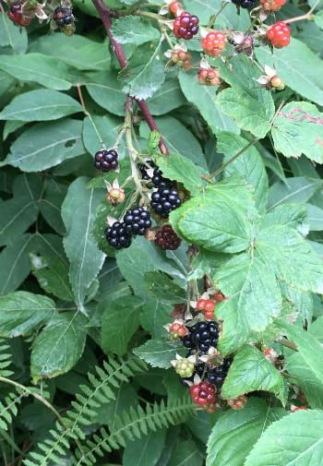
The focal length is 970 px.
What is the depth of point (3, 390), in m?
0.763
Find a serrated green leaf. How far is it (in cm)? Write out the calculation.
Pixel: (81, 236)
Edges: (80, 177), (82, 307)
Size in the image = √((82 − 80)² + (307 − 177)²) = 130 px
True size ≈ 9.1 cm
Distance from the camera = focal length × true size ÷ size in the image = 970 × 9.1 ÷ 130 = 67.9 cm
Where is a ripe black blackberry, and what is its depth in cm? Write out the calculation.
Pixel: (202, 336)
Edges: (184, 345), (218, 328)
Size in the image = √((218 − 184)² + (345 − 328)²) = 38 px
True size ≈ 2.1 cm
Distance from the camera = focal length × true size ÷ size in the image = 970 × 2.1 ÷ 38 = 53.6 cm
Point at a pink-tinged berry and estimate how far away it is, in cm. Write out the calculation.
Pixel: (185, 26)
Edges: (181, 38), (190, 15)
Size in the image = √((190 − 181)² + (38 − 15)²) = 25 px
True size ≈ 1.4 cm
Distance from the camera = focal length × true size ÷ size in the image = 970 × 1.4 ÷ 25 = 54.3 cm
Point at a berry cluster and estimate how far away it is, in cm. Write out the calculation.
Pixel: (128, 228)
Edges: (109, 243), (148, 212)
Size in the image = √((148 − 109)² + (243 − 212)²) = 50 px
True size ≈ 2.7 cm
Distance from the camera = focal length × true size ÷ size in the image = 970 × 2.7 ÷ 50 = 52.4 cm
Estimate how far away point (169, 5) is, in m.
0.574
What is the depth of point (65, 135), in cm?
72.5
